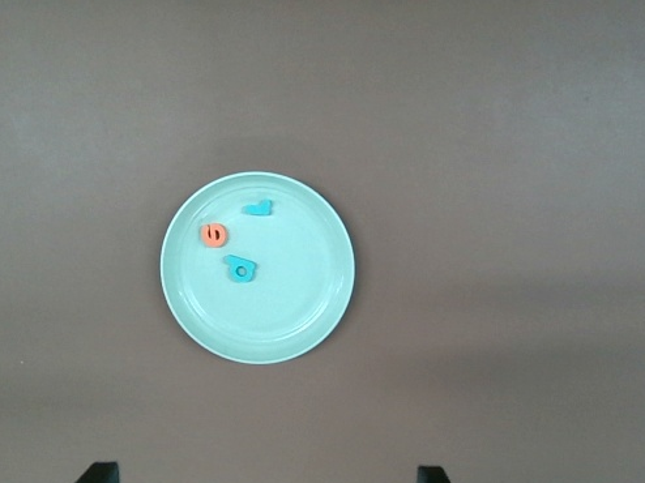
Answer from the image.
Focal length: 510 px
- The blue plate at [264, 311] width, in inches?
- 7.8 inches
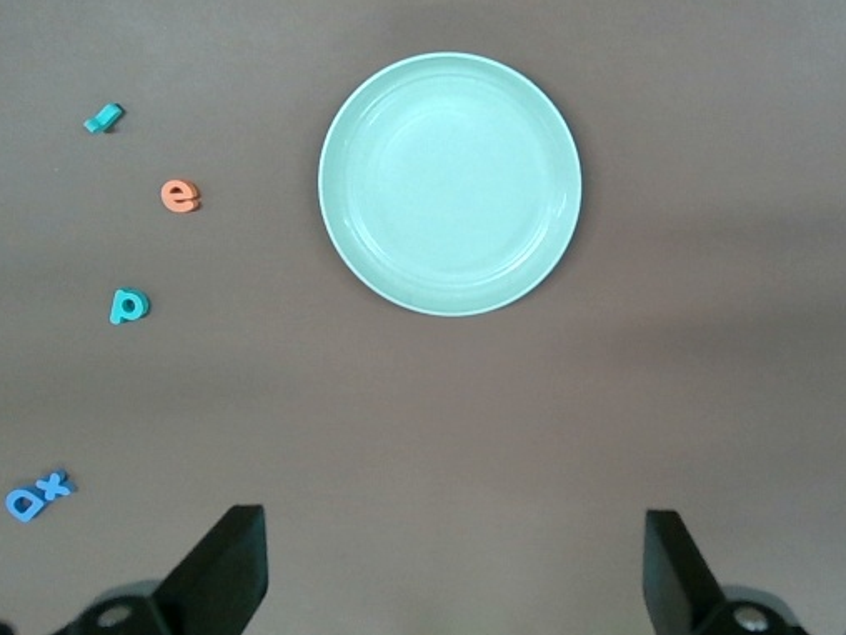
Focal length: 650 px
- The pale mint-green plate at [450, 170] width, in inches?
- 7.8 inches
